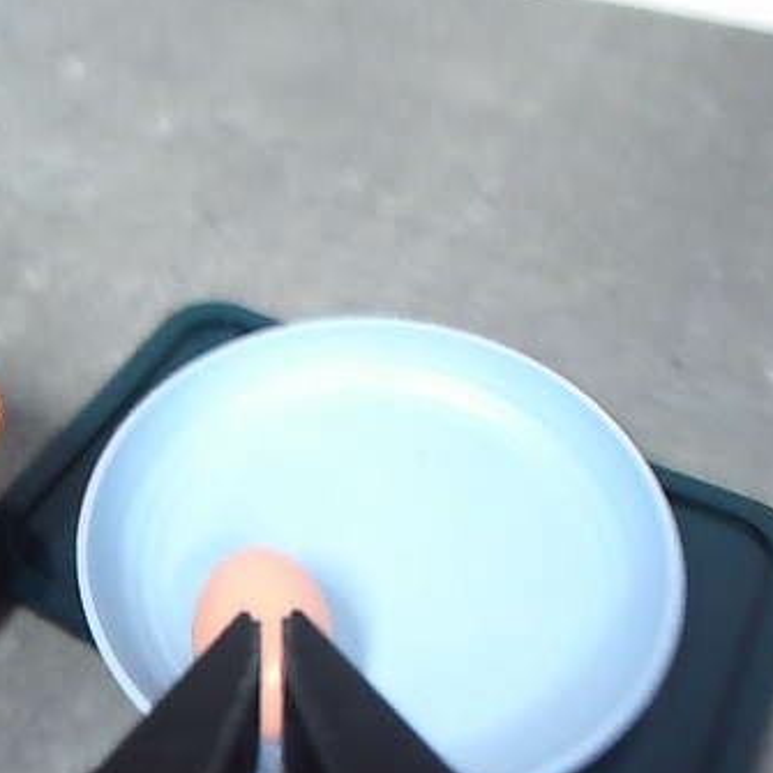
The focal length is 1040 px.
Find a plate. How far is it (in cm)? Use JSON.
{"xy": [481, 522], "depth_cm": 37.7}
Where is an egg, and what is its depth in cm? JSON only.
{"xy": [264, 584], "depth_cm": 32.2}
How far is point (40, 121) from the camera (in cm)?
57.5
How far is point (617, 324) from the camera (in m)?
0.455
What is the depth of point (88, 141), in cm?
56.0
